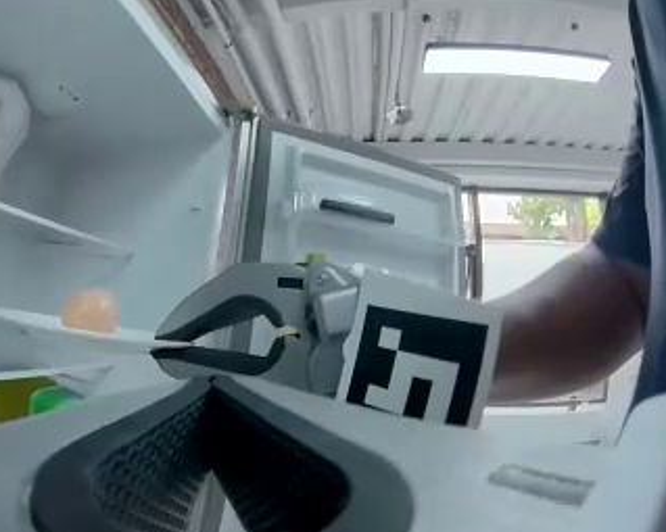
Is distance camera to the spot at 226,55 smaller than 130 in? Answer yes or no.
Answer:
yes
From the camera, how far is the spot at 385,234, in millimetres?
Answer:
556 mm
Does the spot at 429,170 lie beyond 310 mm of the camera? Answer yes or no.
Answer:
yes
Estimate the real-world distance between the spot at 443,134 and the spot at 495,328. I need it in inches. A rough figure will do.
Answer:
141 in
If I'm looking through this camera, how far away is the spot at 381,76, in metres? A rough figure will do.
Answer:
2.32 m
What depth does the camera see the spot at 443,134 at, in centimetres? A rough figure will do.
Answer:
324 cm
